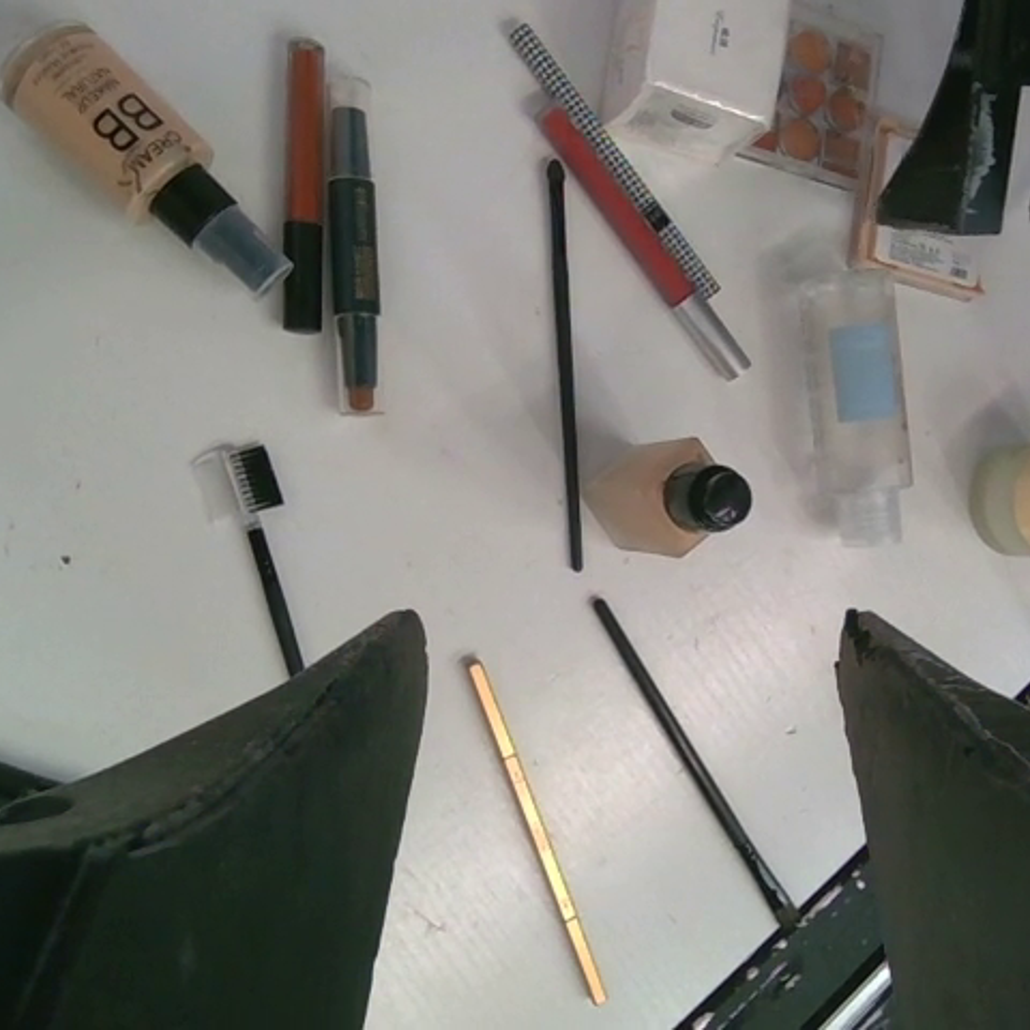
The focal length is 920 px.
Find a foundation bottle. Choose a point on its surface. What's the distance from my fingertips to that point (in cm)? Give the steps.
Where the fingertips would meet: at (630, 629), depth ≈ 14.9 cm
Foundation bottle: at (76, 91), depth ≈ 28.2 cm
Forward = object depth - fingertip depth = 28.2 - 14.9 = 13.3 cm
Right of the fingertips ≈ -17.3 cm
Down from the fingertips ≈ -15.0 cm
Straight-line distance = sqrt(forward^2 + right^2 + down^2) = sqrt(13.3^2 + (-17.3)^2 + (-15.0)^2) = 26.5 cm
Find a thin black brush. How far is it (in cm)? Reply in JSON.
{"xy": [245, 462], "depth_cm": 33.1}
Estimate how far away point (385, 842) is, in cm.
12.3
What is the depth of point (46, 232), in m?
0.309
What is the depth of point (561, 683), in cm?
37.8
